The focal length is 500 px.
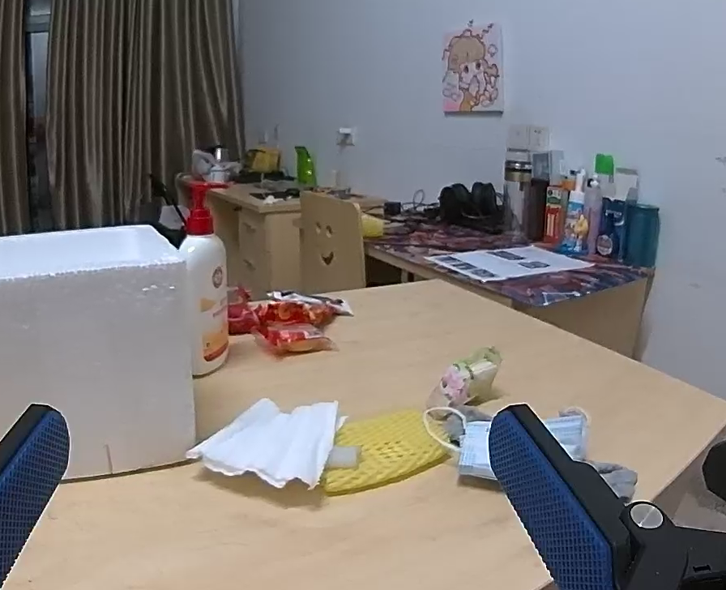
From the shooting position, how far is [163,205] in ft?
10.030

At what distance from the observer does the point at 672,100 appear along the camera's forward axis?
98.0 centimetres

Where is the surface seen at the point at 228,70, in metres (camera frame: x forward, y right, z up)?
(3.494, -1.006, 1.747)

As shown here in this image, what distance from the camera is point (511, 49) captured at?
1.381 meters

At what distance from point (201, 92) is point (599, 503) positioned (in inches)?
154.48

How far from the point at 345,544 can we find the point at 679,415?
0.378 metres

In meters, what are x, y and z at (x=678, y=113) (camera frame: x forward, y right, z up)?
(0.974, 0.783, 0.407)

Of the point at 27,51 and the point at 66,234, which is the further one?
the point at 27,51

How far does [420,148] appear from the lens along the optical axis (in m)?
1.877

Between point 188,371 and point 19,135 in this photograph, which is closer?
point 188,371

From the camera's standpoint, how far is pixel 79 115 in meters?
2.999

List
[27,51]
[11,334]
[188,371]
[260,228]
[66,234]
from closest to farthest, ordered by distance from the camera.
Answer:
[11,334] < [188,371] < [66,234] < [260,228] < [27,51]

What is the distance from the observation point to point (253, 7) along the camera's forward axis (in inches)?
124.45

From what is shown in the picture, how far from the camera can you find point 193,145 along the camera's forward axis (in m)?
3.515

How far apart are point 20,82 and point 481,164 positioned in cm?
322.0

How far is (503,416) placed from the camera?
107mm

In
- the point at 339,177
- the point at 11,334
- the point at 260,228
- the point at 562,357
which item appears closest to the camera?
the point at 11,334

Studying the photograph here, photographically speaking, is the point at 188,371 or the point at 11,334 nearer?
the point at 11,334

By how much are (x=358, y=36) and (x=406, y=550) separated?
225.7 centimetres

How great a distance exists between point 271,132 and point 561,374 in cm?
299.5

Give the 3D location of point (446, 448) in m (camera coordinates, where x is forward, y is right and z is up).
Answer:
(0.383, 0.069, -0.122)

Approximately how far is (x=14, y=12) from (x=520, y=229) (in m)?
3.642

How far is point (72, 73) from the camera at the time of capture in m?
2.885
